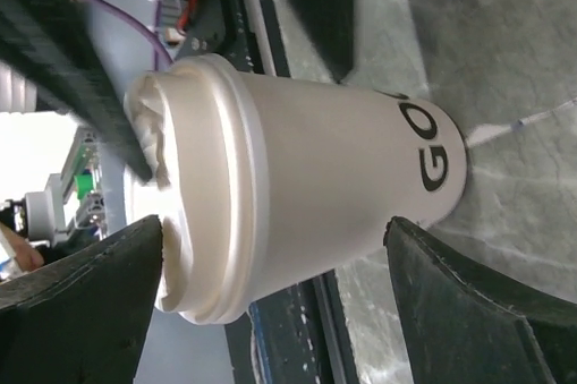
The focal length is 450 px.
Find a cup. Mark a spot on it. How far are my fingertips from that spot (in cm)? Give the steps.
Where the fingertips would meet: pixel (275, 226), depth ≈ 14.9 cm
Cup: pixel (285, 176), depth ≈ 12.7 cm
Forward = object depth - fingertip depth = 12.7 - 14.9 = -2.2 cm
Right of the fingertips ≈ 0.3 cm
Down from the fingertips ≈ -1.7 cm
Distance = √(forward² + right² + down²) = √((-2.2)² + 0.3² + (-1.7)²) = 2.8 cm
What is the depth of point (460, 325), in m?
0.085
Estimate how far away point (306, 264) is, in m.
0.143
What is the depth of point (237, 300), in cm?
13.0
